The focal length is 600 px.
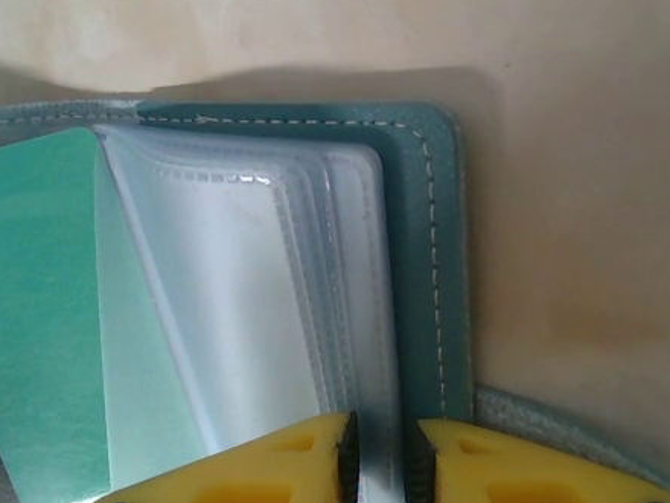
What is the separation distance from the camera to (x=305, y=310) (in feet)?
0.282

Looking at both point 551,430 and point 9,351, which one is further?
point 9,351

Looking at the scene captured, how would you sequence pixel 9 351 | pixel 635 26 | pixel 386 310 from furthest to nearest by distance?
pixel 9 351
pixel 386 310
pixel 635 26

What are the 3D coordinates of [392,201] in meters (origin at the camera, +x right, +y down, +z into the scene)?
(0.008, -0.007, 0.078)

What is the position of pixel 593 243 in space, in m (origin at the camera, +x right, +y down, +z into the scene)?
(0.032, -0.001, 0.072)

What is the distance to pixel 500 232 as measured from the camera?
0.078 meters

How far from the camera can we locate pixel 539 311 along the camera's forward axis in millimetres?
79

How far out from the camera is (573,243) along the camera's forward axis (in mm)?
73

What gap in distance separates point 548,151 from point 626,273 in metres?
0.018

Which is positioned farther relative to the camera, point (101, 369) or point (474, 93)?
point (101, 369)

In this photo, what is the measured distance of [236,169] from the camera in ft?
0.273

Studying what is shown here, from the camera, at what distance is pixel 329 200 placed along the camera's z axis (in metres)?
0.079

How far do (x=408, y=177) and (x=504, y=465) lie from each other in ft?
0.122

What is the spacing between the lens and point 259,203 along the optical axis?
0.272 ft

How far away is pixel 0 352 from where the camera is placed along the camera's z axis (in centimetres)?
11.3

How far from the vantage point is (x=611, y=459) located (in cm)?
7.8

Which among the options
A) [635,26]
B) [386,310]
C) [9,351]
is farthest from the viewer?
[9,351]

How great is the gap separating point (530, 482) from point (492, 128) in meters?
0.043

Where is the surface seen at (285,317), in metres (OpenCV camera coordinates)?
(-0.007, 0.010, 0.089)

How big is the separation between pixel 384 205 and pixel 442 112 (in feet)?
0.046

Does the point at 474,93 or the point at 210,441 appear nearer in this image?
the point at 474,93

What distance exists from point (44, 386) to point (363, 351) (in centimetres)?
6.5
